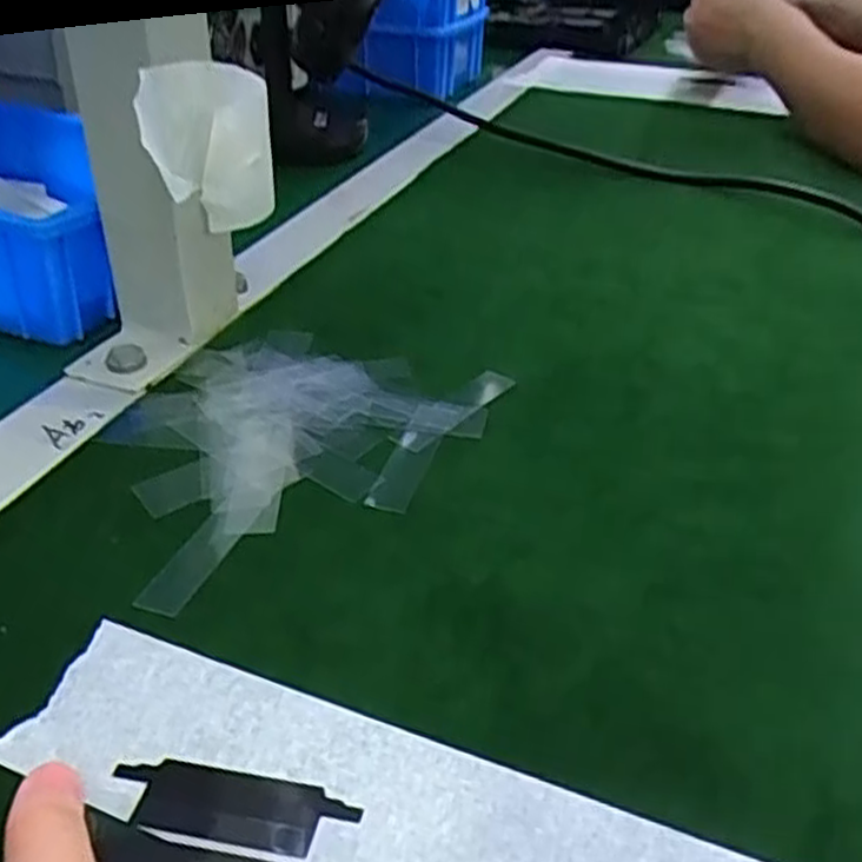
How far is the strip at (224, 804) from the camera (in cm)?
22.1
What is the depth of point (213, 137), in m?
0.34
